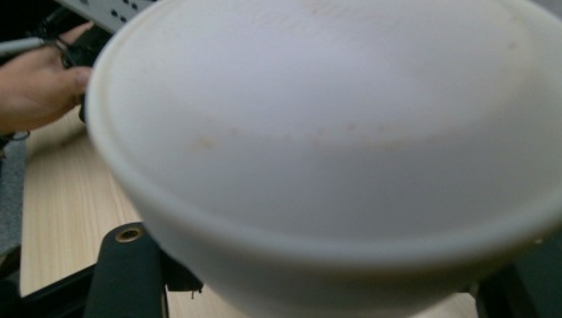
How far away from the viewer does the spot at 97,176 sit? 264 millimetres
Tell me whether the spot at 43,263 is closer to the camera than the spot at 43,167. yes
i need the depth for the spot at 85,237 227 millimetres
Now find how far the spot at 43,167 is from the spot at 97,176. 68 millimetres
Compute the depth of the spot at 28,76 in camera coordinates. 253 millimetres
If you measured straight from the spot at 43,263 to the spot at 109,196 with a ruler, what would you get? 64 millimetres
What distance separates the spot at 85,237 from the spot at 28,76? 154 millimetres
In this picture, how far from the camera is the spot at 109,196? 248 millimetres
